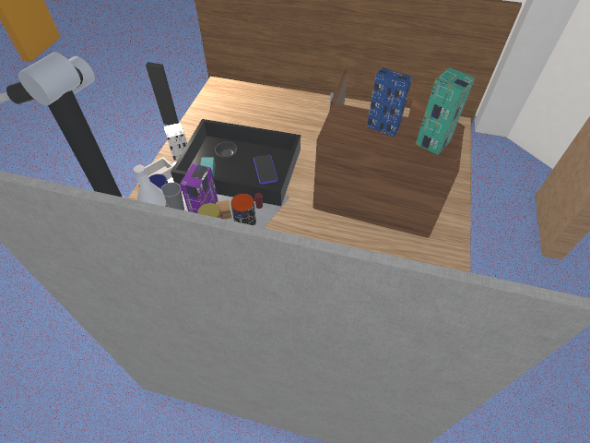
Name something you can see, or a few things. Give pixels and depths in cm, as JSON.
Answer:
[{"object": "phone", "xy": [265, 169], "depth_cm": 154.9}, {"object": "bowl", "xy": [226, 149], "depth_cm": 162.0}, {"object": "box", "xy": [198, 187], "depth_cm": 128.0}]

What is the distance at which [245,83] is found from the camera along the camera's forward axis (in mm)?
1907

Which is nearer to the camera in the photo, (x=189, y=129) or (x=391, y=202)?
(x=391, y=202)

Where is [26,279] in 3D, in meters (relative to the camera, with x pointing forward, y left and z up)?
(2.301, 1.496, -0.321)

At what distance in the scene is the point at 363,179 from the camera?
126.2cm

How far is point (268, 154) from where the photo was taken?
161.0 centimetres

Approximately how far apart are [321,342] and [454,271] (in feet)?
1.389

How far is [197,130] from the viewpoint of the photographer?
62.44 inches

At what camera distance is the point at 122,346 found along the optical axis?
145.6 centimetres

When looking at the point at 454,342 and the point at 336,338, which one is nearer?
the point at 454,342

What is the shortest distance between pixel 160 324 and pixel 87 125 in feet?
1.841

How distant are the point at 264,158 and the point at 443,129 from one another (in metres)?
0.707

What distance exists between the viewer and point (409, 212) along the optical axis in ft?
4.293

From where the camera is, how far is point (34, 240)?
3.083 ft

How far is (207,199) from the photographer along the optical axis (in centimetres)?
137.0

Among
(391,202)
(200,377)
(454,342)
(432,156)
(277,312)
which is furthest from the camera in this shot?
(200,377)

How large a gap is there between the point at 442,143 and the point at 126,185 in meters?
2.212

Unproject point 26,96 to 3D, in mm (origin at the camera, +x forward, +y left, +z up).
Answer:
(1199, 780, 362)
